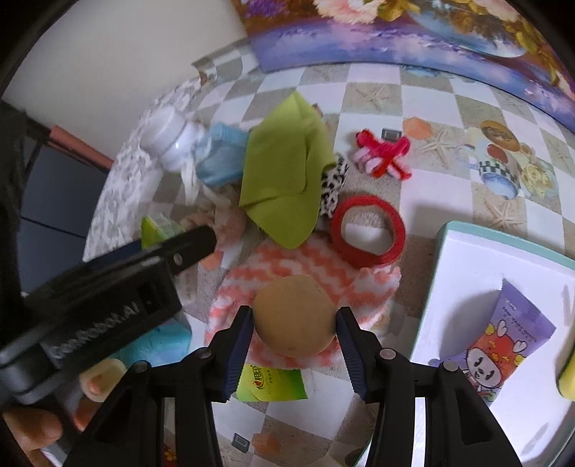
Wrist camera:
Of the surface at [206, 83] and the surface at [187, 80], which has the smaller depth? The surface at [206, 83].
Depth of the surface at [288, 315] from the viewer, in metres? 0.109 m.
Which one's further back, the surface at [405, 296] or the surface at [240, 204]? The surface at [240, 204].
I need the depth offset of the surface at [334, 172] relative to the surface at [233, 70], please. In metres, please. -0.156 m.
